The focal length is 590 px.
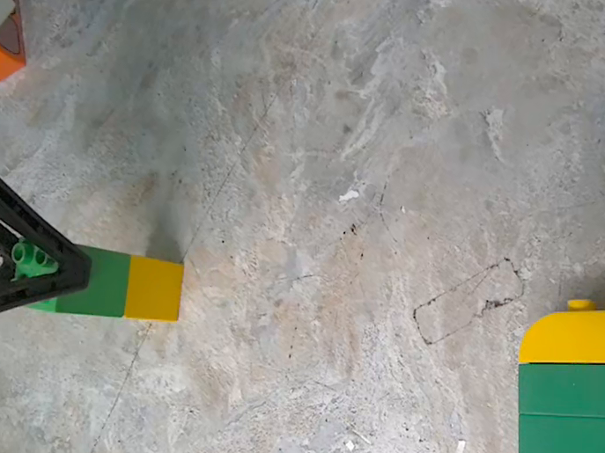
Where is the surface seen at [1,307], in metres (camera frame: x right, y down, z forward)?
(-0.120, 0.034, 0.266)

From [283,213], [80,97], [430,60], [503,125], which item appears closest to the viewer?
[503,125]

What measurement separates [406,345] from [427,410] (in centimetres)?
3.2

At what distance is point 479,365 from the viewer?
26.5 centimetres

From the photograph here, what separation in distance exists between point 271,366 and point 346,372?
0.046 m

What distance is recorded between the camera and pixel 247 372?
0.332m

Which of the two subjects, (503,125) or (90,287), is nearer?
(503,125)

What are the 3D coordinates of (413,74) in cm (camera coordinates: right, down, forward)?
(5.9, -7.0, 31.1)

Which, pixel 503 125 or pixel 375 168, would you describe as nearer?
pixel 503 125

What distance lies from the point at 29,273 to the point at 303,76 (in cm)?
16.7

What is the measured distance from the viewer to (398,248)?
298 millimetres

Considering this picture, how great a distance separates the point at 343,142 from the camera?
1.067ft

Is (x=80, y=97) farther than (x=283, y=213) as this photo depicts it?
Yes

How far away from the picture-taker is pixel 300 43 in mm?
350

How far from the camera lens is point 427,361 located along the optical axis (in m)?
0.278

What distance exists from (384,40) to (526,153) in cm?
9.7

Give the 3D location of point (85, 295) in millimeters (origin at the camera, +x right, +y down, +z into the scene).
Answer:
(-104, 34, 316)

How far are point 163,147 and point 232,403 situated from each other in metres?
0.152

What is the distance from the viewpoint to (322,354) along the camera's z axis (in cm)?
30.9

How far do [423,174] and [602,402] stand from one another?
0.136 metres

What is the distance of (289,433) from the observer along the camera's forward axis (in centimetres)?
31.1

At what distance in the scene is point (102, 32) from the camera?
0.433 meters

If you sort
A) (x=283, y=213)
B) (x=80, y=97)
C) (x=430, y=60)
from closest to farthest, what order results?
(x=430, y=60)
(x=283, y=213)
(x=80, y=97)
